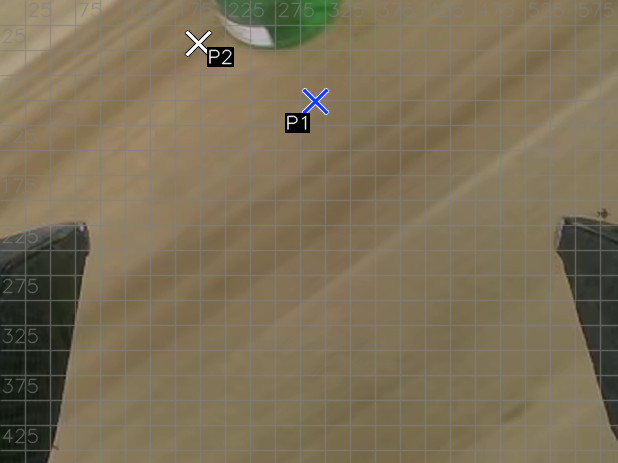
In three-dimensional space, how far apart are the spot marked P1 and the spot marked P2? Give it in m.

A string stretched from the spot marked P1 to the spot marked P2 would measure 0.054m.

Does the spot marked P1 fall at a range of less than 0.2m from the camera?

No

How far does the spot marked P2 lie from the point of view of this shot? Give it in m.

Looking through the camera, the spot marked P2 is about 0.256m away.

